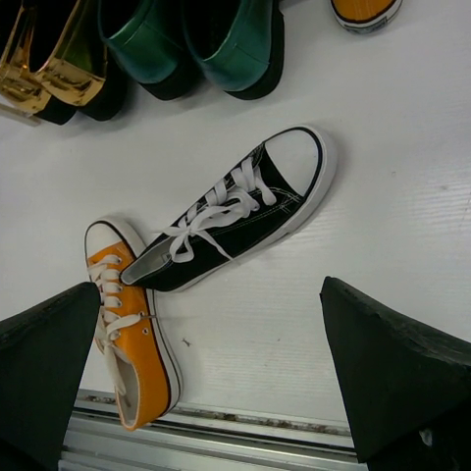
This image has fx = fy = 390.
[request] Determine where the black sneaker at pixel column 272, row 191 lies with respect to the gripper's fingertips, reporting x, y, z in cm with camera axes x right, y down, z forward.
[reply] 5.3, -6.4, 22.7
